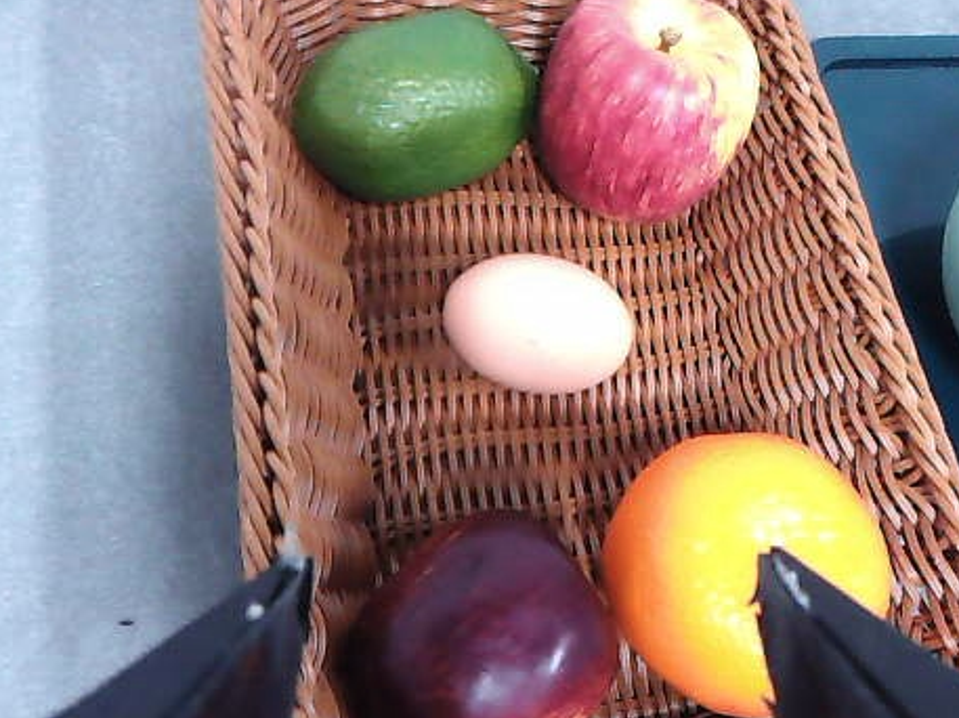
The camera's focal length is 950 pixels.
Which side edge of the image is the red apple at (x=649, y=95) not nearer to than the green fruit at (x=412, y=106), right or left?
Left.

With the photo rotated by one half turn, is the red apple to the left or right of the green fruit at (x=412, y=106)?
Left.

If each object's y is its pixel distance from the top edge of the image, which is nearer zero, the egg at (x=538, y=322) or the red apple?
The red apple.

